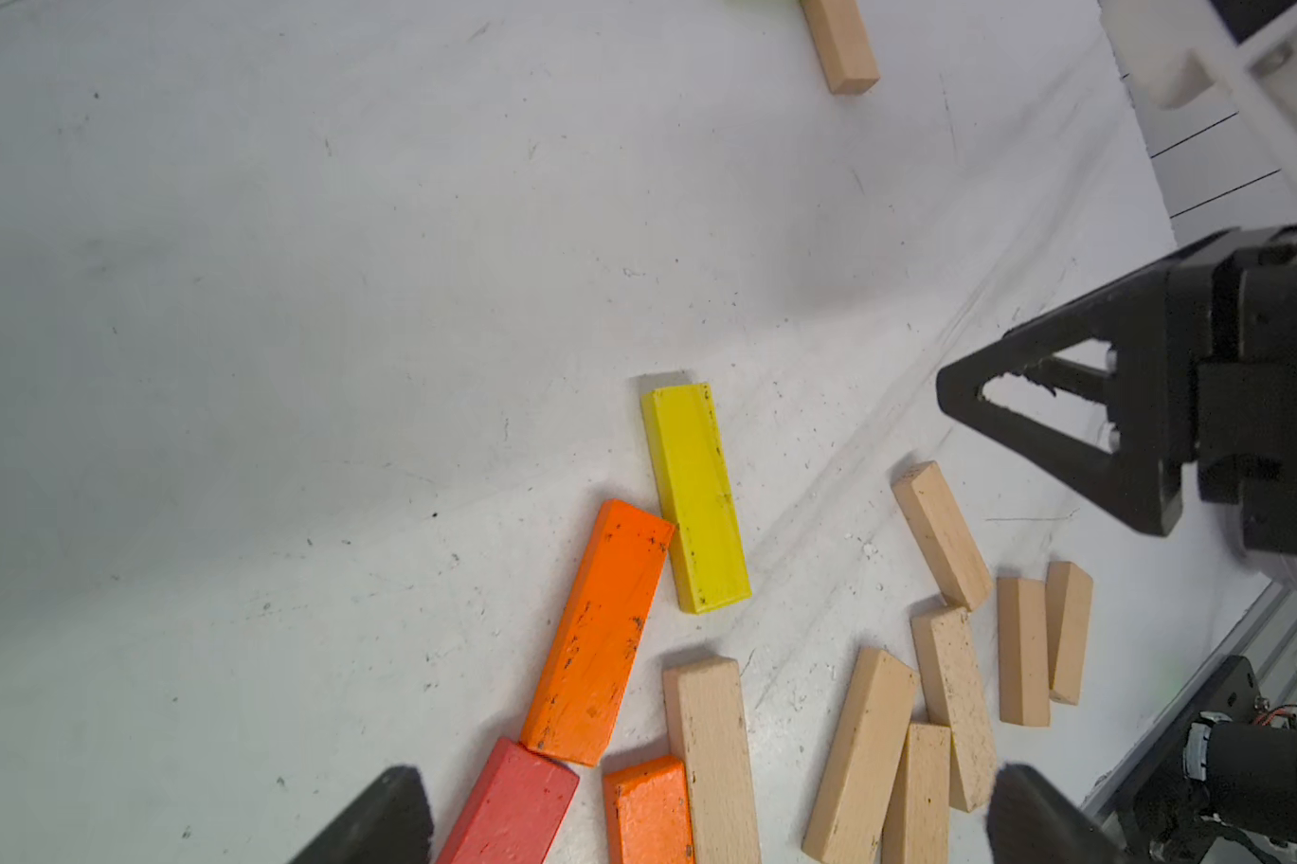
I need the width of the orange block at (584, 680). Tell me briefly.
Edge to edge, the orange block at (584, 680) spans 3.1 centimetres.
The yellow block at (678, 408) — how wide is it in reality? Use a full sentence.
The breadth of the yellow block at (678, 408) is about 3.1 centimetres.
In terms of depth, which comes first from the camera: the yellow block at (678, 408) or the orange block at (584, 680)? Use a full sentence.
Comparing how far the yellow block at (678, 408) and the orange block at (584, 680) are from the camera, the nearer is the orange block.
